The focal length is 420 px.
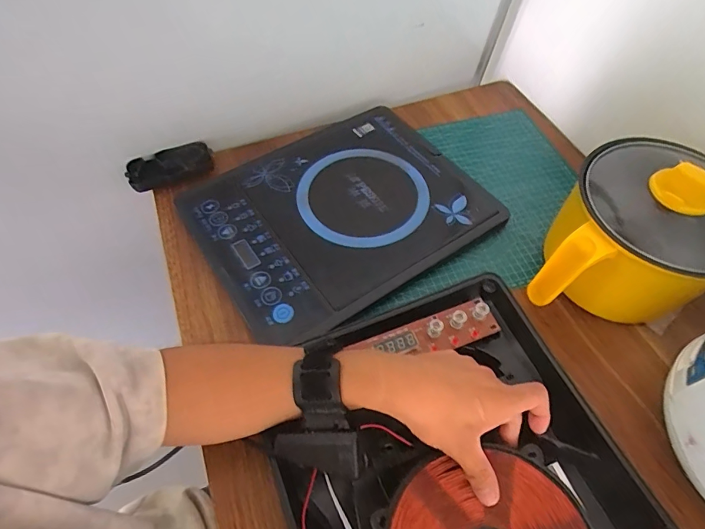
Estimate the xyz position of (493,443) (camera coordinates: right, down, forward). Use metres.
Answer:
(0.119, 0.150, 0.351)

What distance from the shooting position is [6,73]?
40.8 centimetres

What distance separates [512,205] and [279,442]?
42.1cm

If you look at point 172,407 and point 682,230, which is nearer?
point 172,407

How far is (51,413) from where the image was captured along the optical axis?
277 mm

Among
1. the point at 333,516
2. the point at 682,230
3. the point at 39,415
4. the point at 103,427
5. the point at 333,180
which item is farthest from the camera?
the point at 333,180

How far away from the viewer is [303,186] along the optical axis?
0.552 m

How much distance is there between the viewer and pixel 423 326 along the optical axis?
0.415m

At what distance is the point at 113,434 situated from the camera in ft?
1.002

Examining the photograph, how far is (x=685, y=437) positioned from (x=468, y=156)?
422mm

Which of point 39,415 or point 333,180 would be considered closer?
point 39,415

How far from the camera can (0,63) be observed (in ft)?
1.296

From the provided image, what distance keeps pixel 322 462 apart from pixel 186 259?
0.324 meters

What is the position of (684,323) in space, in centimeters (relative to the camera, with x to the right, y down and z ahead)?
(37.9, 6.7, 47.2)

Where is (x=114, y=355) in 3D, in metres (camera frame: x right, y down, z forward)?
(-0.188, 0.072, 0.336)

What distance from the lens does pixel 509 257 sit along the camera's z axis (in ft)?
1.702

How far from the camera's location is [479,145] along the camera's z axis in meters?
0.632

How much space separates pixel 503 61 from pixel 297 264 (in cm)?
53.4

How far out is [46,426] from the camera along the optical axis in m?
0.272

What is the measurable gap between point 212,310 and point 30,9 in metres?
0.305

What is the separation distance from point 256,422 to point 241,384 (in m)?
0.031

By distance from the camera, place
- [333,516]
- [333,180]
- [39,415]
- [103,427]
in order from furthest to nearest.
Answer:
1. [333,180]
2. [333,516]
3. [103,427]
4. [39,415]

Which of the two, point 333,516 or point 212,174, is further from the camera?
point 212,174
